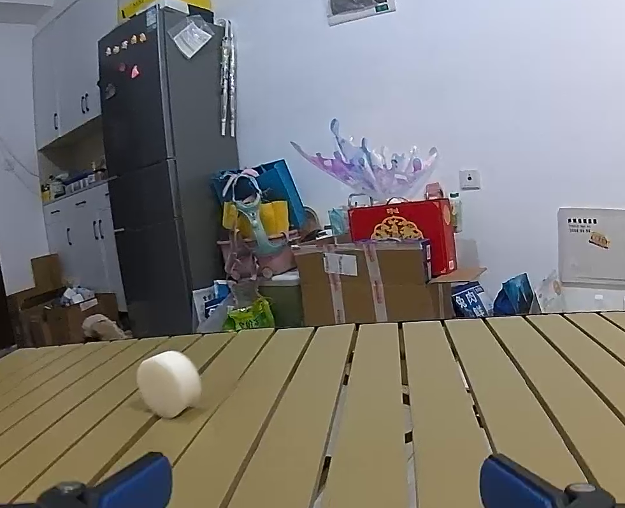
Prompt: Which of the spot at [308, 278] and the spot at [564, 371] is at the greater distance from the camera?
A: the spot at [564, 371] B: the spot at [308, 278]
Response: B

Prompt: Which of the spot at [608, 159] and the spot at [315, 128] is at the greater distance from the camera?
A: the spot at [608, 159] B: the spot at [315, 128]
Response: B

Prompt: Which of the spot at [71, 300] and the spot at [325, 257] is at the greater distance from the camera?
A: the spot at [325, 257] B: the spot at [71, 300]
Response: B

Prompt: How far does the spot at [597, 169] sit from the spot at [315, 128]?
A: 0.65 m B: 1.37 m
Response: B

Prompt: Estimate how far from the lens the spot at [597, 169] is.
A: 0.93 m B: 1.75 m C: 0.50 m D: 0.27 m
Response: B

